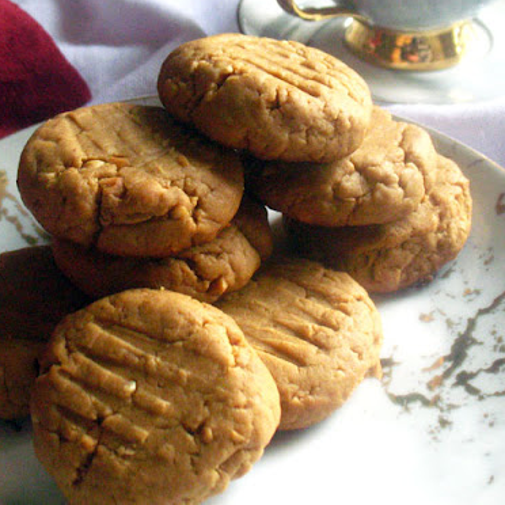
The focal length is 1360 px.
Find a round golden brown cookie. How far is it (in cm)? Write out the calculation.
Location: (129, 179)
Edges: (18, 166), (240, 196)
Apparent size = √((240 - 18)² + (196 - 166)²) = 224 px
Actual size ≈ 6.2 cm
Distance = focal length × actual size / apparent size = 1360 × 6.2 / 224 = 37.6 cm
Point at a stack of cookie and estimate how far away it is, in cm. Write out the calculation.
Location: (326, 156)
Edges: (185, 45), (454, 257)
Apparent size = √((454 - 185)² + (257 - 45)²) = 342 px
Actual size ≈ 9.9 cm
Distance = focal length × actual size / apparent size = 1360 × 9.9 / 342 = 39.4 cm
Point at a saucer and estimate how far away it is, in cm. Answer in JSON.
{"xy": [496, 53], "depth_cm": 51.8}
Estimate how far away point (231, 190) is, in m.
0.377
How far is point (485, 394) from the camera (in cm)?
37.8
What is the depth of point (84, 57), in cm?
54.1
